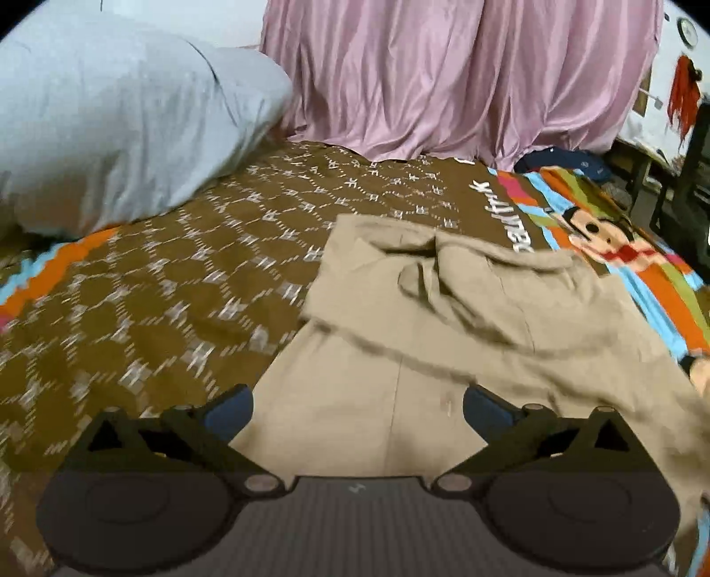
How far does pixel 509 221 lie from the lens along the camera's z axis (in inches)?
26.65

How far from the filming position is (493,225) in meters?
0.65

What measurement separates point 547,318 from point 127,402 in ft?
1.43

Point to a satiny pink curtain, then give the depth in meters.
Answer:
(466,75), 0.957 meters

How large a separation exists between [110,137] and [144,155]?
0.287 feet

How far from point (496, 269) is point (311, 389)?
0.27 metres

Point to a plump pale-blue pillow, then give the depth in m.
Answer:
[111,132], 0.375 m

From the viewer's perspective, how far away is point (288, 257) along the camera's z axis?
1.481ft

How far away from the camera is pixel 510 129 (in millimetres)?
1129

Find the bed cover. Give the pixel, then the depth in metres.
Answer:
(177, 275), 0.389 metres

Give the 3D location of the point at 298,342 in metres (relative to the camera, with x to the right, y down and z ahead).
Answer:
(-0.057, 0.033, 0.305)

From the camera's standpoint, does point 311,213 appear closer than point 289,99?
Yes

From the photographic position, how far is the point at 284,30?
89.2 centimetres

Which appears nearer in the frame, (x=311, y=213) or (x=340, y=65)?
(x=311, y=213)

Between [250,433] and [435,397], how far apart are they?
0.16 metres

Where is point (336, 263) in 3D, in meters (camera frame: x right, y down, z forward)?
(-0.029, -0.058, 0.426)

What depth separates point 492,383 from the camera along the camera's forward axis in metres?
0.29

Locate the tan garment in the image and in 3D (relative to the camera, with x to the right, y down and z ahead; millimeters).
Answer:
(466, 310), at (116, 3, 343)

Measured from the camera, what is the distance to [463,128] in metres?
1.12

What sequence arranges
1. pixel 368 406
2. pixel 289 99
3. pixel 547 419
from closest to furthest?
1. pixel 547 419
2. pixel 368 406
3. pixel 289 99

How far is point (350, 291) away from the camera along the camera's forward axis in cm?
38.1
